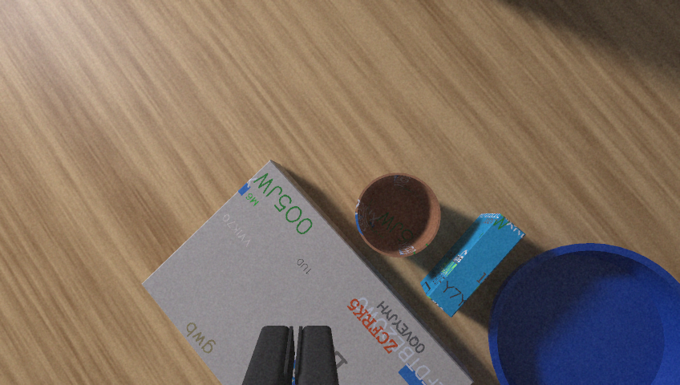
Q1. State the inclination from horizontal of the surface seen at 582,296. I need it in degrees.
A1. 0

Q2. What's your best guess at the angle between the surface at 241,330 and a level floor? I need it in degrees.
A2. 0

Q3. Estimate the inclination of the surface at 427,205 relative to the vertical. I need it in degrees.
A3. 9

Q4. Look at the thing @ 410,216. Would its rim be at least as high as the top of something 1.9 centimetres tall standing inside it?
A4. Yep.

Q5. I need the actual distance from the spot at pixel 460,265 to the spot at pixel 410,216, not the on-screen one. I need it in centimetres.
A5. 5.5

